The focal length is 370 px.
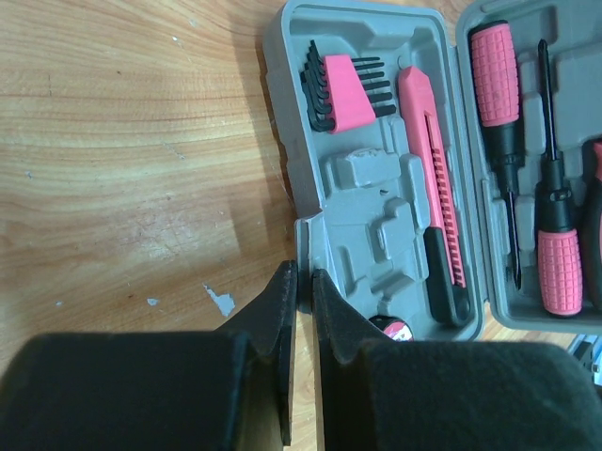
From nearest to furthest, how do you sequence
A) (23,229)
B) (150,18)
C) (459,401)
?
(459,401)
(23,229)
(150,18)

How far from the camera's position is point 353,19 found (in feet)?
0.545

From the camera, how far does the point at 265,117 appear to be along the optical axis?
6.30 inches

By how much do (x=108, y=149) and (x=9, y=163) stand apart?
0.027m

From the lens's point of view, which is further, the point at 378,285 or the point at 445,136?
the point at 445,136

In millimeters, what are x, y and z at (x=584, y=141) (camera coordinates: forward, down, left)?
(200, -48, -153)

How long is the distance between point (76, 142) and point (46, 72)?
21 mm

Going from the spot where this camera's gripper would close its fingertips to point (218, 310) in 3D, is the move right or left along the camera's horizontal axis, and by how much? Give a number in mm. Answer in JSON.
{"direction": "left", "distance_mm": 35}

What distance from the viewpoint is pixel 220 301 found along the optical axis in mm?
149

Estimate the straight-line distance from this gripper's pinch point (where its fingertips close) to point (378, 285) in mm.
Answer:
60

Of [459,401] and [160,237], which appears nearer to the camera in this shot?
[459,401]

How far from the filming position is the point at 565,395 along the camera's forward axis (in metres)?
0.031

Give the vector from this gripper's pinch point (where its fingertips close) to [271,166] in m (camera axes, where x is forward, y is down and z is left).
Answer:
(0.014, -0.046, 0.015)

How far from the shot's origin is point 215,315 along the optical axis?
0.147 metres

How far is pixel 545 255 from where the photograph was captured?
22.5cm

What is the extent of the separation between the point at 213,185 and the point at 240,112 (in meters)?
0.033

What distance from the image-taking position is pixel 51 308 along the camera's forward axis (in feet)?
0.367

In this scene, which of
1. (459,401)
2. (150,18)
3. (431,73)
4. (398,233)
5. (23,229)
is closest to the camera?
(459,401)

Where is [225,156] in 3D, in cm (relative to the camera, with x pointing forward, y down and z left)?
(14.8, -2.9, 3.3)

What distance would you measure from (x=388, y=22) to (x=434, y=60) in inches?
1.80

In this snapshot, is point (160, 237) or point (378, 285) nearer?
point (160, 237)

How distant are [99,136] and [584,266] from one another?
0.265 meters

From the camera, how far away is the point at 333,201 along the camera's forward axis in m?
0.171

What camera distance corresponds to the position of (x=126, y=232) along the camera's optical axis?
125 millimetres

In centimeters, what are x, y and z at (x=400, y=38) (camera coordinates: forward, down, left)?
(19.0, -10.0, -4.9)

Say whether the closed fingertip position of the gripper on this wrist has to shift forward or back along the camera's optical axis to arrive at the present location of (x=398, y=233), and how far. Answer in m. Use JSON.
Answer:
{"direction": "forward", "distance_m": 0.043}

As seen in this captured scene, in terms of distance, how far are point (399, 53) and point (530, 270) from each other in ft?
0.535
